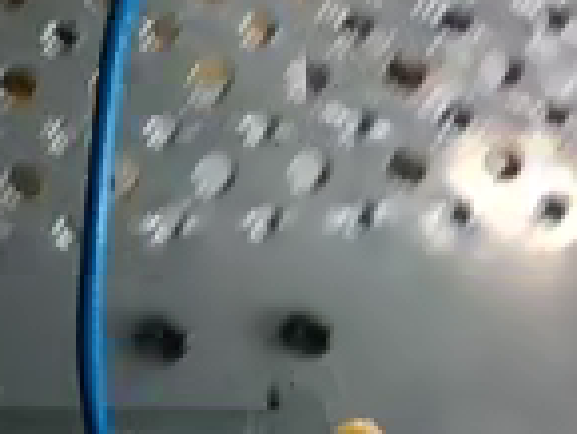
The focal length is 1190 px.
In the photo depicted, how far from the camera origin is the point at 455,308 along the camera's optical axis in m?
0.259

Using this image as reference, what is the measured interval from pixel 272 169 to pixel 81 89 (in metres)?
0.043

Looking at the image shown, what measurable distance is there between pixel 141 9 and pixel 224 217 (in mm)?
45

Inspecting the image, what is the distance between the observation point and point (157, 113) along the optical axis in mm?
245

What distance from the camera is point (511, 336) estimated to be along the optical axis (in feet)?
0.858

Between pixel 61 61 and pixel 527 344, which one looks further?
pixel 527 344

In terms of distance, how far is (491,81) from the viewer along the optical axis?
25.7 cm

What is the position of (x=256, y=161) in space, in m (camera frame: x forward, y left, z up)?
(0.249, 0.007, 0.011)

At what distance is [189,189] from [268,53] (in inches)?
1.25

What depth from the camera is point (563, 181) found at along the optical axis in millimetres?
261

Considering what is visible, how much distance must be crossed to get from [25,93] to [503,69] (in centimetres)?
9.8

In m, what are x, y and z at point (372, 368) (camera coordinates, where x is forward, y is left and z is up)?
(0.257, -0.018, -0.032)

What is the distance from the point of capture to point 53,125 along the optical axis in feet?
0.791

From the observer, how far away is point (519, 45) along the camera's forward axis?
0.258 meters

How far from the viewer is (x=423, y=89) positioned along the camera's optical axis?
25.5 cm
